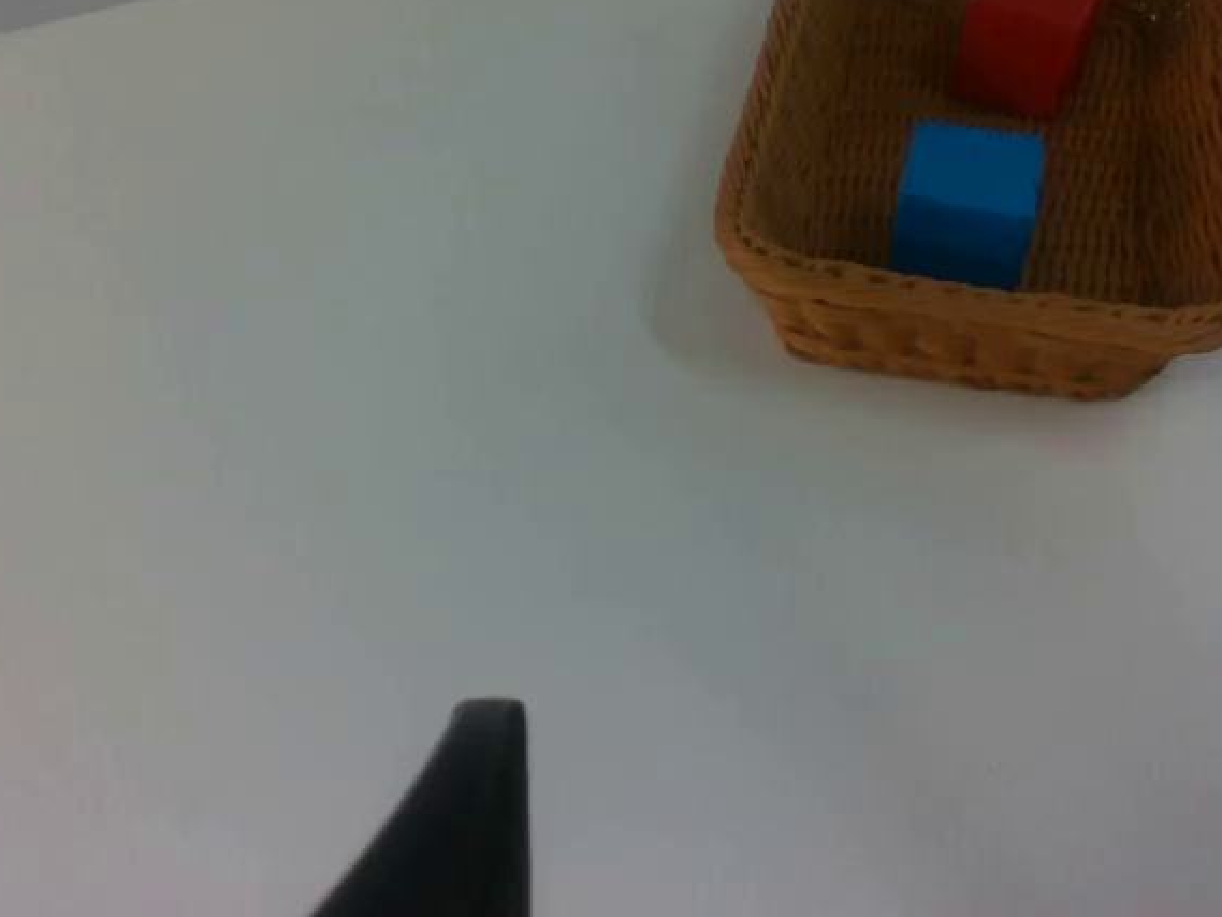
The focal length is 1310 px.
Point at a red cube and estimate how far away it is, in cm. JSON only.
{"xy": [1031, 28], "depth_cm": 56.2}
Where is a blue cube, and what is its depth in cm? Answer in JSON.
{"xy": [967, 205], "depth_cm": 48.4}
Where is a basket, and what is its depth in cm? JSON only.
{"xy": [941, 338], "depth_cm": 47.8}
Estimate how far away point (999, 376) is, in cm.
49.8
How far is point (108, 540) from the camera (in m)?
0.48
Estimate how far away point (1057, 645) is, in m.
0.44
